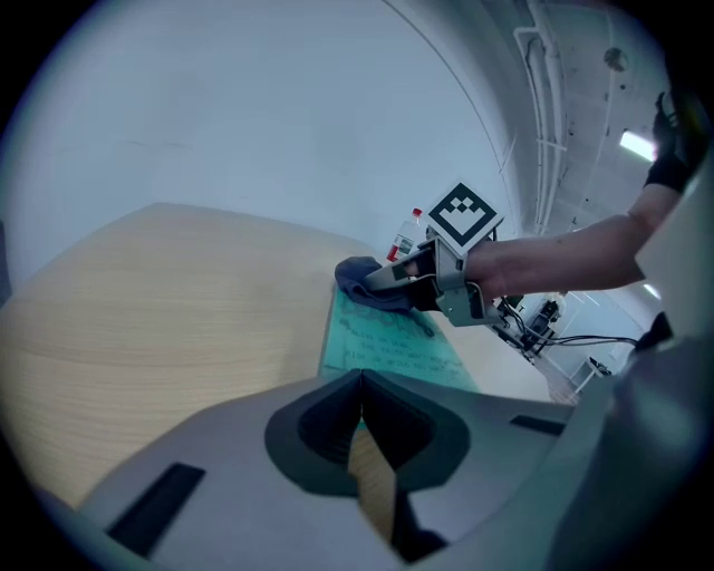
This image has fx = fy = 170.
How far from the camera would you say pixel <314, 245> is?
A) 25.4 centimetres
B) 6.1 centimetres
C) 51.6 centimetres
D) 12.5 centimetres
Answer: C) 51.6 centimetres
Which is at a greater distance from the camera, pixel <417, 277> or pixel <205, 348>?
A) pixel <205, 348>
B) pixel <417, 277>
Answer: B) pixel <417, 277>
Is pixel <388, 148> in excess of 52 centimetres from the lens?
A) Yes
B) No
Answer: A) Yes
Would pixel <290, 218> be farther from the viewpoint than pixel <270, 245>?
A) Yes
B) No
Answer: A) Yes
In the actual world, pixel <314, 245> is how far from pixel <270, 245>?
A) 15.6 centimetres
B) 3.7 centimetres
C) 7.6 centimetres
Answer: A) 15.6 centimetres
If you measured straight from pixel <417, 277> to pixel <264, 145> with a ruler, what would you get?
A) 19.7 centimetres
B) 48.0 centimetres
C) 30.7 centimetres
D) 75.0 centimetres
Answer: D) 75.0 centimetres
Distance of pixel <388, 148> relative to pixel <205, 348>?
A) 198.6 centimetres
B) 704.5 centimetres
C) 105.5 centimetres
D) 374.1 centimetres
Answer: C) 105.5 centimetres
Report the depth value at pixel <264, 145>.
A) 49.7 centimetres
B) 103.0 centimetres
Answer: A) 49.7 centimetres
